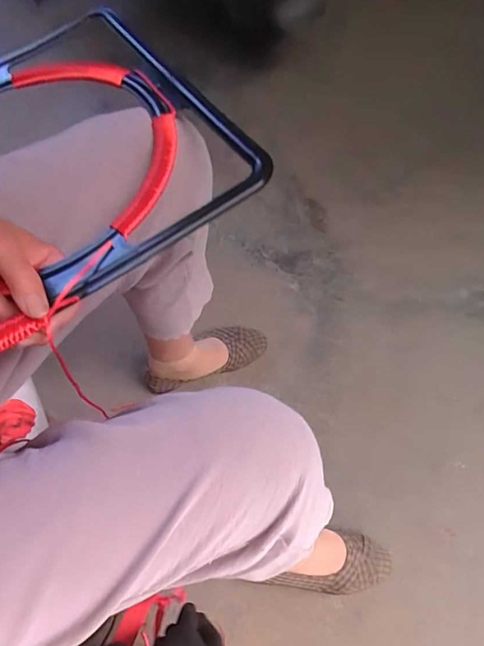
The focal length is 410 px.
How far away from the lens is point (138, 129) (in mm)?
383

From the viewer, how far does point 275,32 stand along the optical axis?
119.9 cm

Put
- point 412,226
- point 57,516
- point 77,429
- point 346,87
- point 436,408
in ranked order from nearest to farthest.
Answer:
point 57,516 → point 77,429 → point 436,408 → point 412,226 → point 346,87

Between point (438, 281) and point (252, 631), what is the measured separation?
0.80m

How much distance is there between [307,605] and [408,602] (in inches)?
6.46

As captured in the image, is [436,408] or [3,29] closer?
[436,408]

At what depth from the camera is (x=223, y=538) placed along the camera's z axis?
235 mm

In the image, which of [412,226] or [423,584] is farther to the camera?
[412,226]

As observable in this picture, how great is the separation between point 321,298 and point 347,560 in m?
0.54

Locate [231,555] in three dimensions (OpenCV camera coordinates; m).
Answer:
(-0.008, 0.157, 0.259)

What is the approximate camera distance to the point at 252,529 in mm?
248

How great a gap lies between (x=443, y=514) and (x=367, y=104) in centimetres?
126.0

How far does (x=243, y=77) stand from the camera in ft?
4.58

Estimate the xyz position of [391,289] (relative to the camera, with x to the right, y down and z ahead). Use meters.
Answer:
(0.323, -0.062, 0.982)

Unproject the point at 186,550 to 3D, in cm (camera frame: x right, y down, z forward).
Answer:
(-3.3, 13.5, 22.6)

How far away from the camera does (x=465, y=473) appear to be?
774 millimetres

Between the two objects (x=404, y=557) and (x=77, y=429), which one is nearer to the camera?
(x=77, y=429)

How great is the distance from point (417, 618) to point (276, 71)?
56.05 inches

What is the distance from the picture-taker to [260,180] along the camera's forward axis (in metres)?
0.33

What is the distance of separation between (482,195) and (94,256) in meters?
1.04

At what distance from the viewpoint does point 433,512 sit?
0.72 m

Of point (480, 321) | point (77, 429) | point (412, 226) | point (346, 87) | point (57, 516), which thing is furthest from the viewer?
point (346, 87)

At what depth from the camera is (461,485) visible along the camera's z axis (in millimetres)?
759
